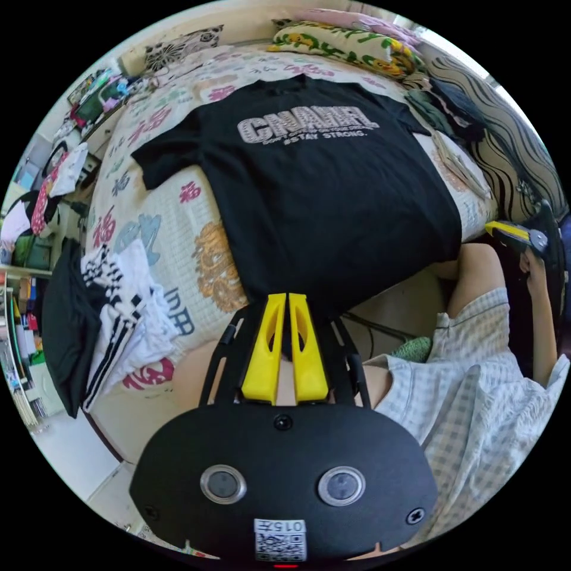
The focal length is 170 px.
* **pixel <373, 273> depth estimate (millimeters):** 295
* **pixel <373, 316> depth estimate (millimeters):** 811
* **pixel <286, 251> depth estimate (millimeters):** 273
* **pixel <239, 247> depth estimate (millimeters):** 275
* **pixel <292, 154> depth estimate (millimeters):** 274
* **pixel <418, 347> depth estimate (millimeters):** 286
